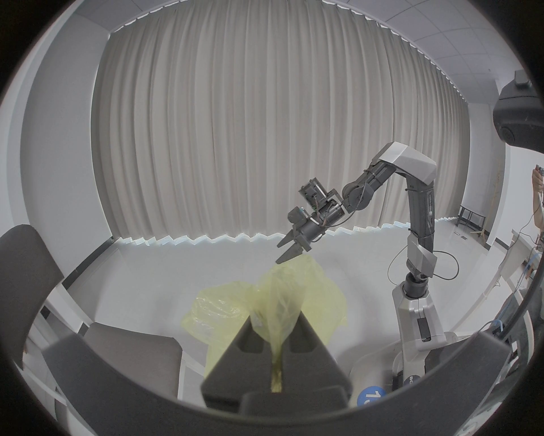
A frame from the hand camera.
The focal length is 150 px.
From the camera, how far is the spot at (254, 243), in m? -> 1.456 metres
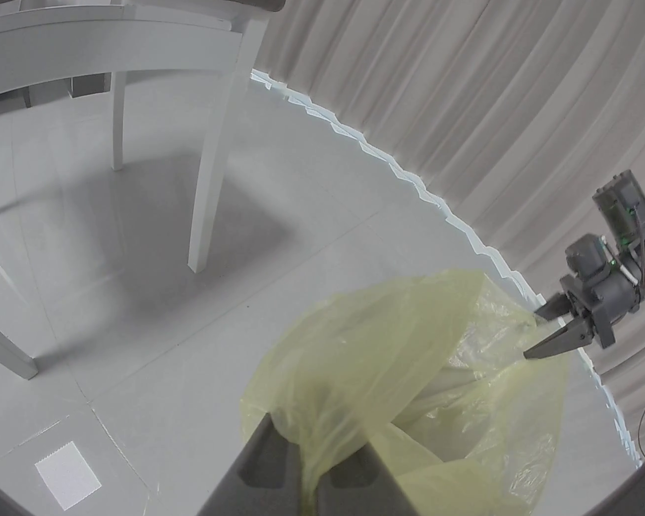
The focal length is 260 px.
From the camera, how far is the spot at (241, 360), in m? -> 0.389 metres
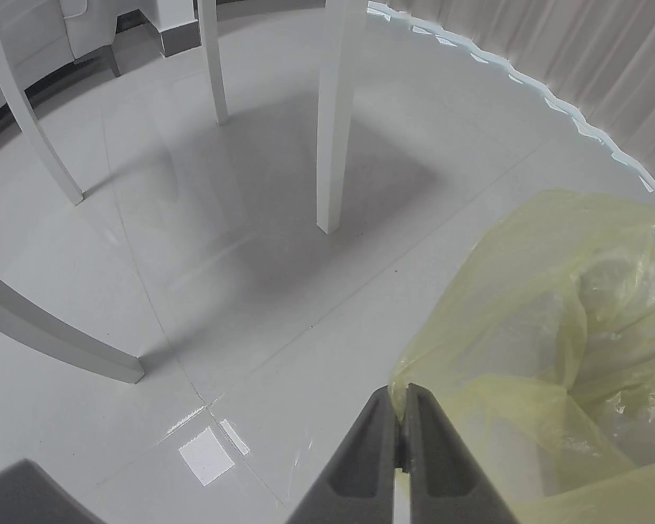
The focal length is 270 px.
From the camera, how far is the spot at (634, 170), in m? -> 0.623 metres
